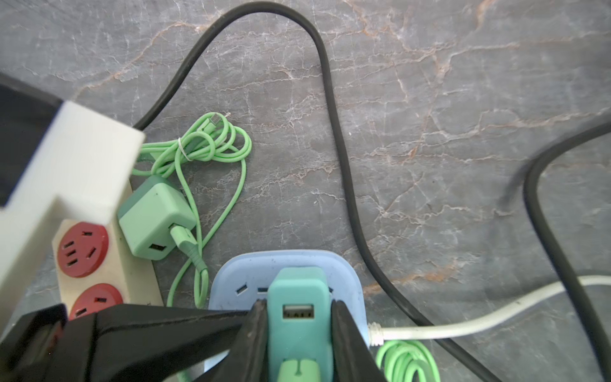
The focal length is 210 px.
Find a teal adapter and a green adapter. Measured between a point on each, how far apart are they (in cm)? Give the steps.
Teal adapter: at (298, 291), depth ≈ 8.5 cm
Green adapter: at (155, 208), depth ≈ 15.0 cm
Gap in the image plane ≈ 10.3 cm
Depth gap = 15.0 − 8.5 = 6.5 cm
Straight-line distance = √(gap in the image plane² + depth gap²) = √(10.3² + 6.5²) = 12.2 cm
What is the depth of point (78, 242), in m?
0.151
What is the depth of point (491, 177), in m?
0.166
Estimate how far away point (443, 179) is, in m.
0.169
